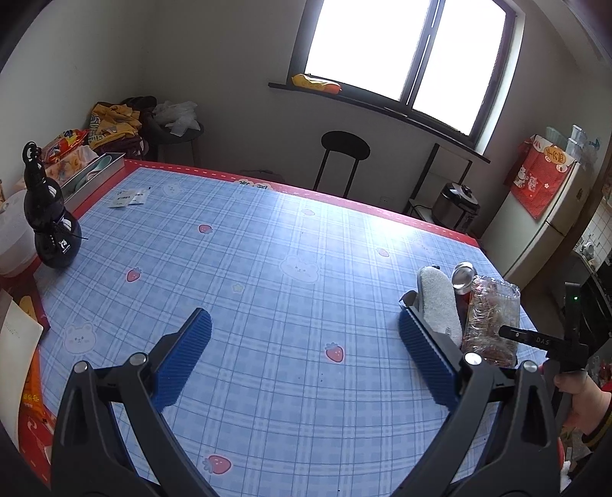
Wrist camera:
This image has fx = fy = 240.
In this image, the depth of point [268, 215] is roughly 47.7 cm.
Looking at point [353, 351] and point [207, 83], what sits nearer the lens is point [353, 351].
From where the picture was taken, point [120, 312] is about 24.4 cm away.
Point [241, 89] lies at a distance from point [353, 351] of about 122.1 cm.
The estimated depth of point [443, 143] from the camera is 121.6 cm.
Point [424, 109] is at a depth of 121.4 cm.
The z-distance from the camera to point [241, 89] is 97.4 cm.
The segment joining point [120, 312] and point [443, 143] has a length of 167.0 cm.
